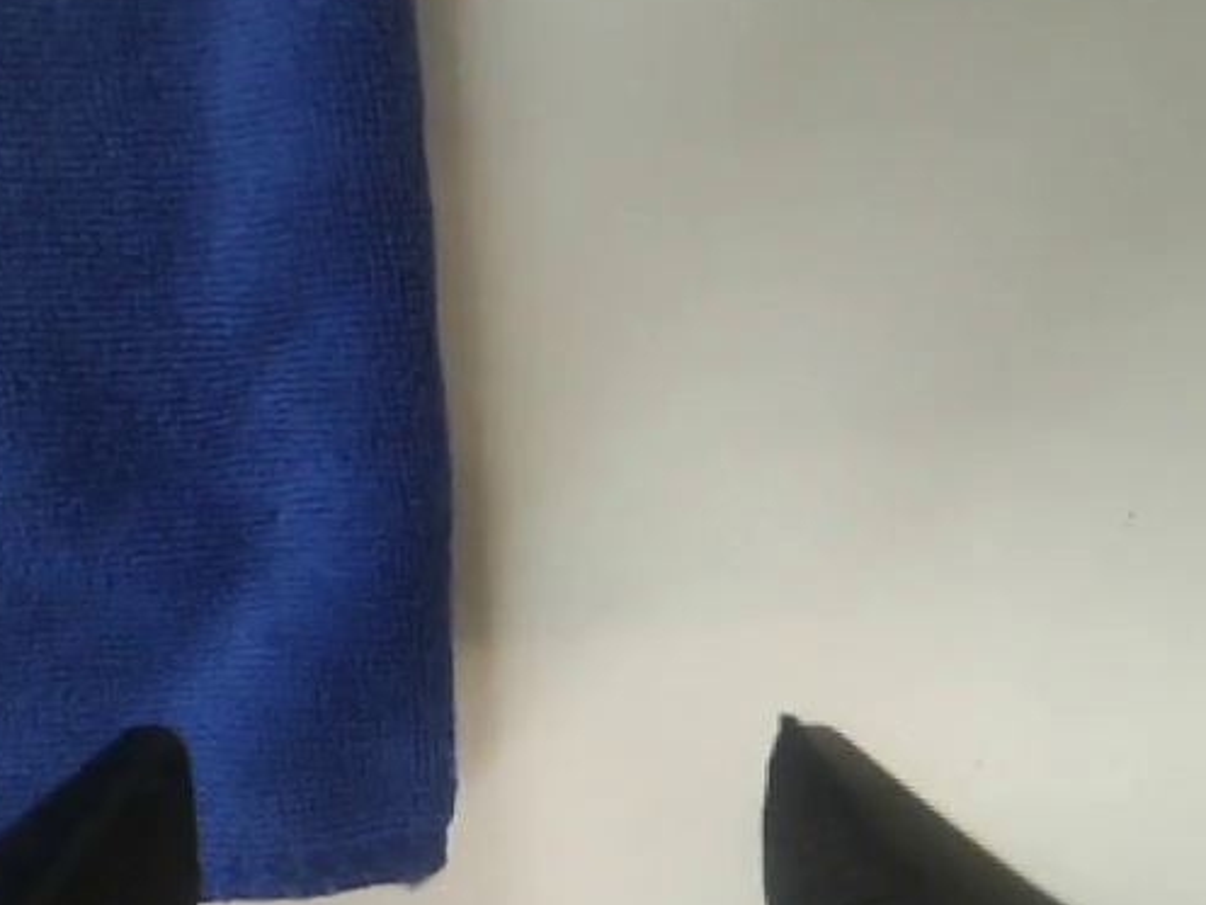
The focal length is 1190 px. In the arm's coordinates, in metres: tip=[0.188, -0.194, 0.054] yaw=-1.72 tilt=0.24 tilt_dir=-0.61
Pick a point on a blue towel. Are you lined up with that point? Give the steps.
Blue towel: pixel (71, 442)
Where the gripper would land: (449, 711)
Offset right in the image ~ -0.046 m
Offset up in the image ~ 0.034 m
Image right, in the arm's axes = (cos(yaw), sin(yaw)) = (cos(-1.72), sin(-1.72)) = (-0.149, -0.989)
Image up, in the arm's axes = (-sin(yaw), cos(yaw)) = (0.989, -0.149)
Move = offset right * image right + offset up * image up = -0.046 * (-0.149, -0.989) + 0.034 * (0.989, -0.149) = (0.040, 0.040) m
New position = tip + move = (0.188, -0.194) + (0.040, 0.040) = (0.228, -0.154) m
Distance to move = sqrt(0.040**2 + 0.040**2) = 0.057 m
Lined up (within 0.02 m)? 0.057 >= 0.02, so no
